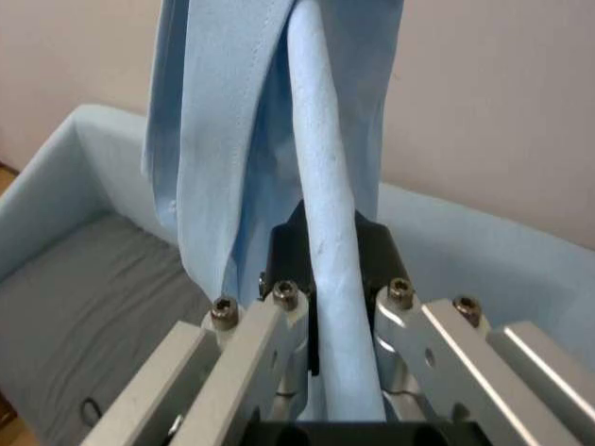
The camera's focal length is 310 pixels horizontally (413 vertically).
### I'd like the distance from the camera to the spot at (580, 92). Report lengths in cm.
52.2 centimetres

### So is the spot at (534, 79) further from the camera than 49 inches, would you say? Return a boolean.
false

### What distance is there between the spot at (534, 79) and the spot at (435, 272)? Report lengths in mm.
342 millimetres

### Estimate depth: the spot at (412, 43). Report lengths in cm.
61.3 centimetres

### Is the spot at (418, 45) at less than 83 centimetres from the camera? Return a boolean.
true

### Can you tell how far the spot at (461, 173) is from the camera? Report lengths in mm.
683 millimetres

